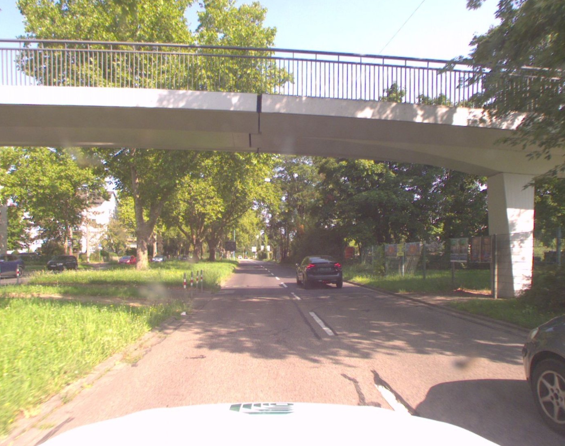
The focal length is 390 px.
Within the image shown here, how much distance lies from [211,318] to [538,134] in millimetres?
7717

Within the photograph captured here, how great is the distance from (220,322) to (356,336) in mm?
3325

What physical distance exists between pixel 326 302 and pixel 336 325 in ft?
14.7

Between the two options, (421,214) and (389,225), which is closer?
(421,214)

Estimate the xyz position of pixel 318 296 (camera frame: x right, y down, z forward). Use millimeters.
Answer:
(1303, 2710, 14479)

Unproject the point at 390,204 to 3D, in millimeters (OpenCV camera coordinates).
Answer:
(6977, -1105, 26442)

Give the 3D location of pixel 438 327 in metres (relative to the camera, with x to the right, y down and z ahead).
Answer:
(3.12, 2.10, 8.03)

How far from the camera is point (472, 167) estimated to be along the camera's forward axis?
42.3 feet

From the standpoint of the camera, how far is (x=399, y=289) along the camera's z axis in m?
14.6

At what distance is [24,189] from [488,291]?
4109 cm

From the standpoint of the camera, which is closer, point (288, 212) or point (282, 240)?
point (288, 212)

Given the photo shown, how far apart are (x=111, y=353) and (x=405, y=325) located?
229 inches

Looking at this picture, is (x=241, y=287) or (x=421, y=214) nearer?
(x=241, y=287)

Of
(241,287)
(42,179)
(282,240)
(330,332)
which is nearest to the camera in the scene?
(330,332)

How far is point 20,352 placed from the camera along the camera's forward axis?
461 cm

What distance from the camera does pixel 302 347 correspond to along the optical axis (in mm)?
6380

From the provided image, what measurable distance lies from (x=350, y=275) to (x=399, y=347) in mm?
16060

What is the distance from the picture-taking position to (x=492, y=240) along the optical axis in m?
13.1

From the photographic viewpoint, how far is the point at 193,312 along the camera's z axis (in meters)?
10.6

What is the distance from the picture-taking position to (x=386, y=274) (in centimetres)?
2234

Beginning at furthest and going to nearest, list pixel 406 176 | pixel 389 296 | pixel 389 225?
pixel 389 225
pixel 406 176
pixel 389 296

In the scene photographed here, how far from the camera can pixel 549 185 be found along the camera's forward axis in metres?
7.94

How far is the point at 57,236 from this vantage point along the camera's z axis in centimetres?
6073
